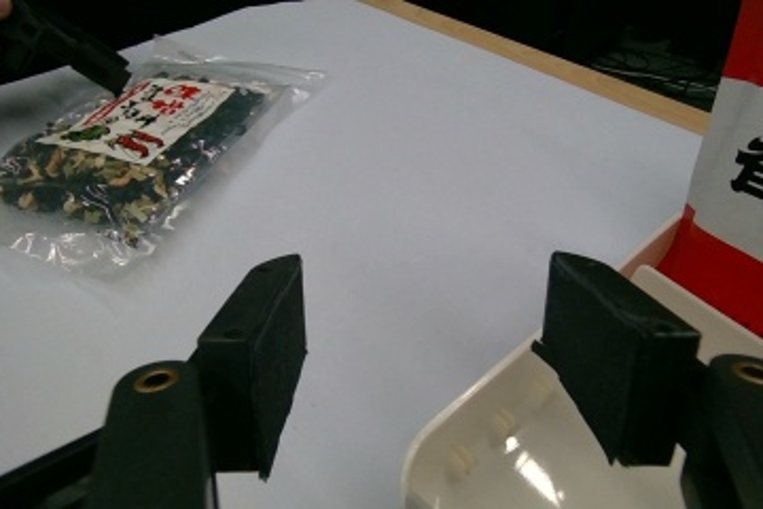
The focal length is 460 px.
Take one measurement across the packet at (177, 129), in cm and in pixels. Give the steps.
Real size: about 26.6 cm
Opposite edges: (6, 244), (274, 66)
Apparent size = sqrt((274 - 6)^2 + (244 - 66)^2) = 322 px
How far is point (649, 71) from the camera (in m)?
1.75
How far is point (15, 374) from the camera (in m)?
0.24
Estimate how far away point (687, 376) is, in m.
0.07
